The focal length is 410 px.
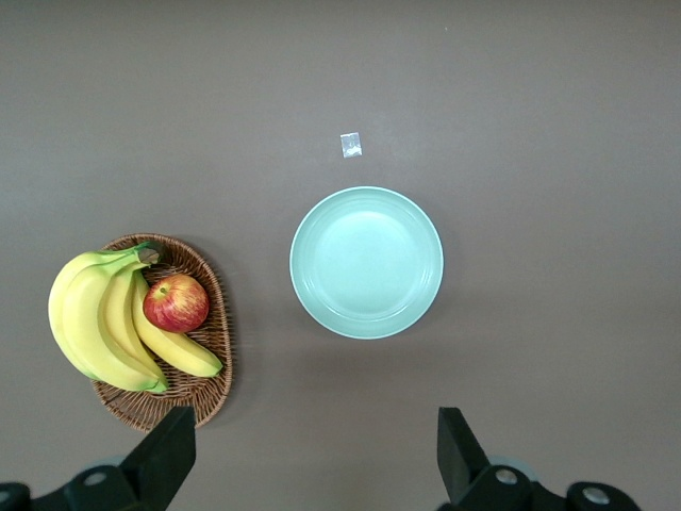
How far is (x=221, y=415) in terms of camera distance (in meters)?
0.592

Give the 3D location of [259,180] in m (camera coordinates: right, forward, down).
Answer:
(-0.114, 0.553, -0.107)

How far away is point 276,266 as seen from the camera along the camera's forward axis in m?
0.563

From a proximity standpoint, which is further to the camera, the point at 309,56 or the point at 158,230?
the point at 158,230

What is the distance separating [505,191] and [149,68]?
1.637 feet

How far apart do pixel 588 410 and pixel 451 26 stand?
1.763ft

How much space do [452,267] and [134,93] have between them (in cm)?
48.7

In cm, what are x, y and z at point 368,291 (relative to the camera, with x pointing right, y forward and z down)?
(3.3, 55.2, 4.1)

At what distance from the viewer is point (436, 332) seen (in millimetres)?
558

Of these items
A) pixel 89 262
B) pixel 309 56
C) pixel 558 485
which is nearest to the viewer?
pixel 89 262

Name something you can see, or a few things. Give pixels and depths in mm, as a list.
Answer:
- pale green plate (367,263): 549 mm
- brown wicker basket (208,279): 542 mm

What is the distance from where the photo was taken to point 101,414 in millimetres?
605

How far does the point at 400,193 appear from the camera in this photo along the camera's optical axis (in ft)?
1.778

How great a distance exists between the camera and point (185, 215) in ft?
1.852

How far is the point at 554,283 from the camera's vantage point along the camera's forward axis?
54.0 cm

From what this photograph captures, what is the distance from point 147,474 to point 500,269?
0.504 m

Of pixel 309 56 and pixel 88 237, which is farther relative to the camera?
pixel 88 237

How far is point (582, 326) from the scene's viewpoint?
1.783 feet
